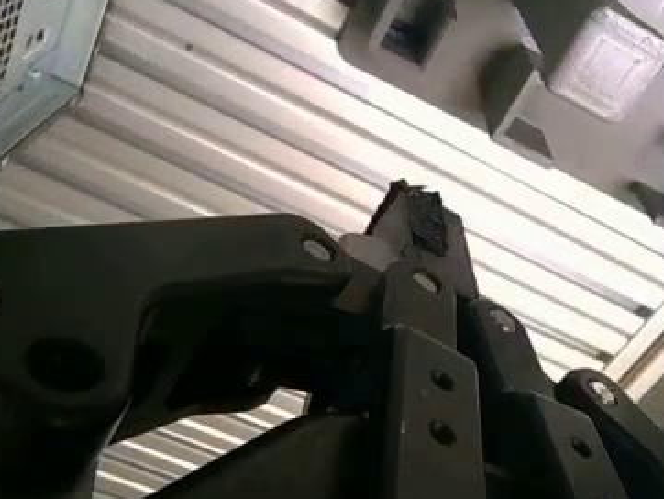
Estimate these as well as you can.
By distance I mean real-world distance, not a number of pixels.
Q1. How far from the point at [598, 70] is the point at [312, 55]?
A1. About 0.181 meters, straight-line.

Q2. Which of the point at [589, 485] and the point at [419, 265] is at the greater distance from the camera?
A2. The point at [419, 265] is the farther one.

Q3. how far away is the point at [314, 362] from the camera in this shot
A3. About 0.107 meters from the camera.

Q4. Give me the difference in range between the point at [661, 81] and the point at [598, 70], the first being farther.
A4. Depth difference is 0.134 meters.

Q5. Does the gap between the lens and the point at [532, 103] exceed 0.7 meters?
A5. no

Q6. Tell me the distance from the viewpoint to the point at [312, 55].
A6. 0.358 meters or so.

